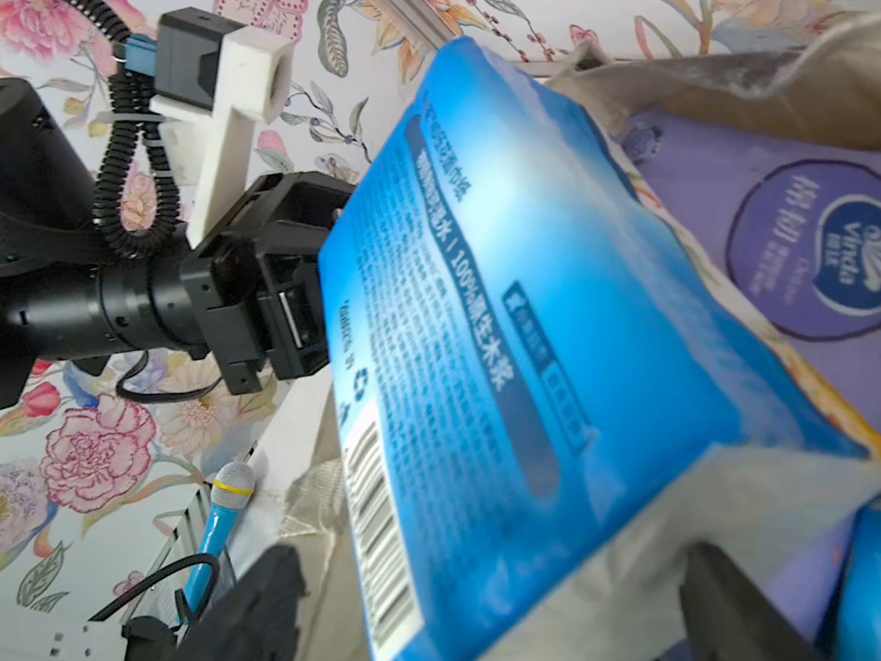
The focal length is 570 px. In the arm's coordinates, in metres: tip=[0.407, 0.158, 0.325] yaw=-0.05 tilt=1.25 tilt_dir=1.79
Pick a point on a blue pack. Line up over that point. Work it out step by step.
Blue pack: at (584, 418)
Where the gripper would land: (492, 582)
Gap right in the picture: about 0.027 m
Gap up in the picture: about 0.014 m
Picture right, in the arm's axes = (cos(yaw), sin(yaw)) = (cos(-0.05), sin(-0.05)) = (0.999, -0.050)
Picture up, in the arm's axes = (-sin(yaw), cos(yaw)) = (0.050, 0.999)
Move = gap right * picture right + gap up * picture up = 0.027 * (0.999, -0.050) + 0.014 * (0.050, 0.999) = (0.028, 0.013) m
Goal = tip + move = (0.407, 0.158) + (0.028, 0.013) = (0.435, 0.171) m
Length of the move = sqrt(0.028^2 + 0.013^2) = 0.031 m
Lined up already (within 0.02 m)? 0.031 >= 0.02, so no
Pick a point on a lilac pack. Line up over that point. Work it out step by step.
Lilac pack: at (832, 230)
Where the gripper would land: (492, 582)
Gap right in the picture: about 0.065 m
Gap up in the picture: about 0.073 m
Picture right, in the arm's axes = (cos(yaw), sin(yaw)) = (cos(-0.05), sin(-0.05)) = (0.999, -0.050)
Picture up, in the arm's axes = (-sin(yaw), cos(yaw)) = (0.050, 0.999)
Move = gap right * picture right + gap up * picture up = 0.065 * (0.999, -0.050) + 0.073 * (0.050, 0.999) = (0.069, 0.070) m
Goal = tip + move = (0.407, 0.158) + (0.069, 0.070) = (0.476, 0.228) m
Length of the move = sqrt(0.069^2 + 0.070^2) = 0.098 m
Lined up already (within 0.02 m)? 0.098 >= 0.02, so no
